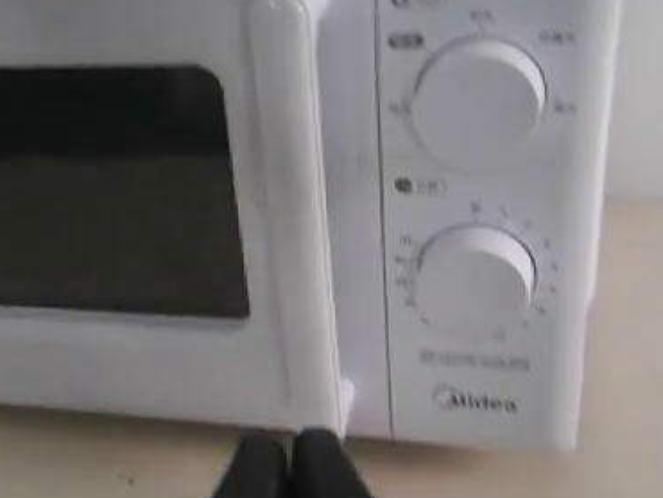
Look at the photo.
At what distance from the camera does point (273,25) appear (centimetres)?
Roughly 30.1 cm.
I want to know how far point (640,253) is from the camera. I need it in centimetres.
Close to 60.2 cm.
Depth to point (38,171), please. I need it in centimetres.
40.0 cm from the camera.
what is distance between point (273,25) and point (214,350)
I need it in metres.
About 0.169 m.
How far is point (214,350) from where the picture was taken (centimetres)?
About 41.1 cm from the camera.
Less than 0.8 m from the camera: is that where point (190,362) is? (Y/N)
Y
